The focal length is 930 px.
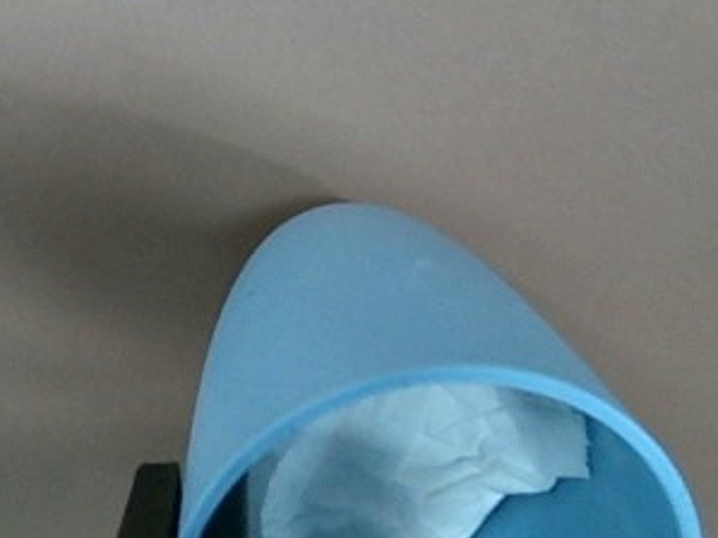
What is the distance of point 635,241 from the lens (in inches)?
10.44

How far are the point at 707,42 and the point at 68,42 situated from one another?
0.538 feet

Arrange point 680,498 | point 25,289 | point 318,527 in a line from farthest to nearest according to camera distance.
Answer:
point 25,289 > point 318,527 > point 680,498

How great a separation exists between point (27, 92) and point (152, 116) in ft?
0.101

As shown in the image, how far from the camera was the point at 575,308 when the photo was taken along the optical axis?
0.269 metres

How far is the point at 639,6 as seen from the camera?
0.793ft

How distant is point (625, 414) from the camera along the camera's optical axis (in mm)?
132

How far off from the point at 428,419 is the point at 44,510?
0.125m

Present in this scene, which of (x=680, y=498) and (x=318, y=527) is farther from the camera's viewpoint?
(x=318, y=527)

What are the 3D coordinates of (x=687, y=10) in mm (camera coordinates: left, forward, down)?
(-84, 245, -67)

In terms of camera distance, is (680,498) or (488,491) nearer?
(680,498)

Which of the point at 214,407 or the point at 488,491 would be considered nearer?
the point at 214,407

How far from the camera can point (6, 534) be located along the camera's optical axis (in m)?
0.255

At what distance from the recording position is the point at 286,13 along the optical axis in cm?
22.3

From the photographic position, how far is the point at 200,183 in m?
0.233

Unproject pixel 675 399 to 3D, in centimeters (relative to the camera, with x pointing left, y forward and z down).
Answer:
(-9.0, 28.6, 3.7)

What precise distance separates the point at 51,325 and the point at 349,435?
94 mm

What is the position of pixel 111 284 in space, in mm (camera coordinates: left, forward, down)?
(64, 237, 4)

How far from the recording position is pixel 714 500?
0.992 ft

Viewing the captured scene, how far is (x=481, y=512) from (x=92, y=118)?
126 millimetres

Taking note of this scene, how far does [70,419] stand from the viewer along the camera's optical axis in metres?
0.247

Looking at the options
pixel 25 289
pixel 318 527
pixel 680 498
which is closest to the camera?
pixel 680 498

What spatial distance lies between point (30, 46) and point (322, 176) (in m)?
0.080
